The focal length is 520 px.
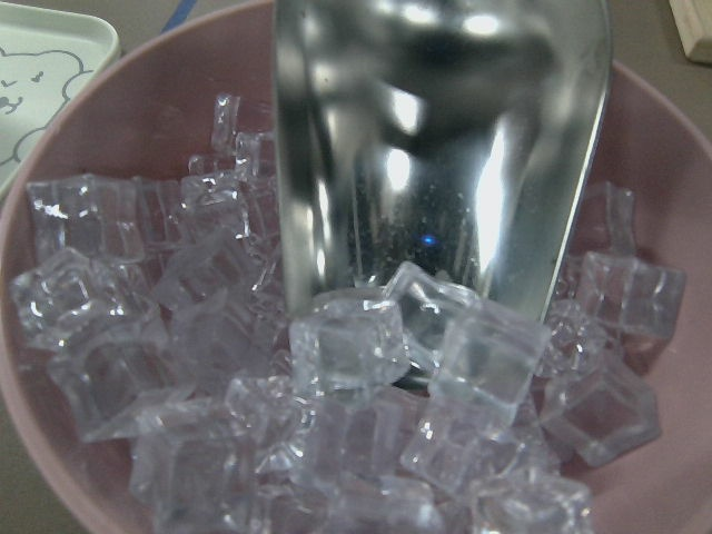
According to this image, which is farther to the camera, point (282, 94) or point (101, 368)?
point (282, 94)

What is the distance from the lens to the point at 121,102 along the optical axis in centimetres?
16.6

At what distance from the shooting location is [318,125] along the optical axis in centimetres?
15.1

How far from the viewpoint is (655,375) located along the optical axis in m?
0.156

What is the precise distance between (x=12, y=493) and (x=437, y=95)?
19.9cm

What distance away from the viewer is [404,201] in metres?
0.145

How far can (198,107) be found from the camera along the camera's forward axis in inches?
7.52

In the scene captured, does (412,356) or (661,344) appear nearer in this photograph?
(412,356)

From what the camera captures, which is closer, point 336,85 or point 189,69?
point 336,85

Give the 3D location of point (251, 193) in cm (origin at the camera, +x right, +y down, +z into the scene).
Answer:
(-3.6, -2.7, 17.9)

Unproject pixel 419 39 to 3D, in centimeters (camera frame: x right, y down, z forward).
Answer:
(1.9, -6.8, 15.3)

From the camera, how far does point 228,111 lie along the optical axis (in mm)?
196

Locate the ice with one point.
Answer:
(356, 345)

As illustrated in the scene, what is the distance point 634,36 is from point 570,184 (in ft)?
0.965

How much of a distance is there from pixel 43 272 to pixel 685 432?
16.7 centimetres

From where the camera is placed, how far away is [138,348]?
13.0 centimetres

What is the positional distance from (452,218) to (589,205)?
0.070 metres

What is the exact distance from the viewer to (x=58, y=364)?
0.118 m
